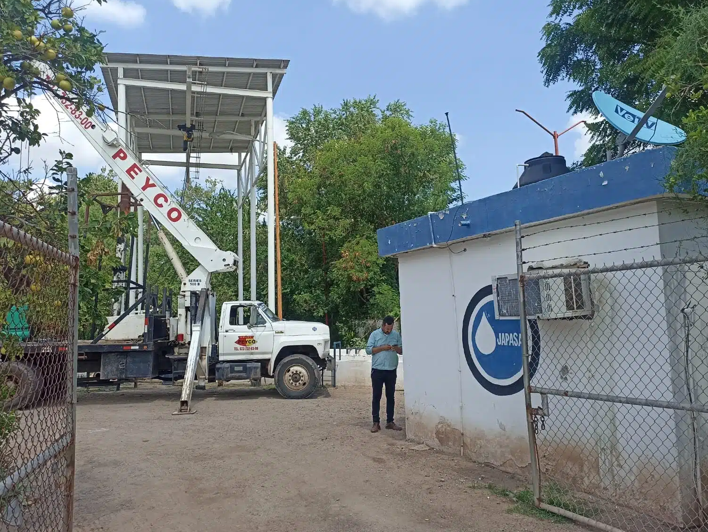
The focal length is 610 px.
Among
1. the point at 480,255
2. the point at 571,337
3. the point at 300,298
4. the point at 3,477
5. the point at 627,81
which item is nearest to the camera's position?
the point at 3,477

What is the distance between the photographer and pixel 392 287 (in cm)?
2194

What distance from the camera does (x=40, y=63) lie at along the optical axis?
403cm

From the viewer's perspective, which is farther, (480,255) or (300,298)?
(300,298)

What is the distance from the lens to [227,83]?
16.7 meters

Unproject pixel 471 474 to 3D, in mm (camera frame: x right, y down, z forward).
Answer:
(1296, 2285, 6710)

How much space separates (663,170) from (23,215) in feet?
14.9

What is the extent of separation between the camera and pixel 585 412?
561 centimetres

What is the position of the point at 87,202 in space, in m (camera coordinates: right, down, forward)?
(-2.53, -0.60, 5.86)

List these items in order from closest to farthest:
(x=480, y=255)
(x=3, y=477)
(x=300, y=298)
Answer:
(x=3, y=477) < (x=480, y=255) < (x=300, y=298)

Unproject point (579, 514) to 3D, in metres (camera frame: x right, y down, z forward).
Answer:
(1.91, 2.10, 5.16)

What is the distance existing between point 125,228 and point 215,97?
9.71 m

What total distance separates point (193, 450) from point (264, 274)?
19.2 meters

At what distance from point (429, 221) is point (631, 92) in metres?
7.79

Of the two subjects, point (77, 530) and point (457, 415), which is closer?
point (77, 530)

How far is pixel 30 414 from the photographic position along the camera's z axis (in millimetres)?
3110

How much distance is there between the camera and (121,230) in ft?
27.9

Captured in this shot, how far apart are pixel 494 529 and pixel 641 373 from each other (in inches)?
70.0

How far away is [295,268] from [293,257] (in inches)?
18.1

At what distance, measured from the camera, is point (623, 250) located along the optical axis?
17.6 feet

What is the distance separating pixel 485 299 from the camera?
23.0 ft

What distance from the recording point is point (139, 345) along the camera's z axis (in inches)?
542
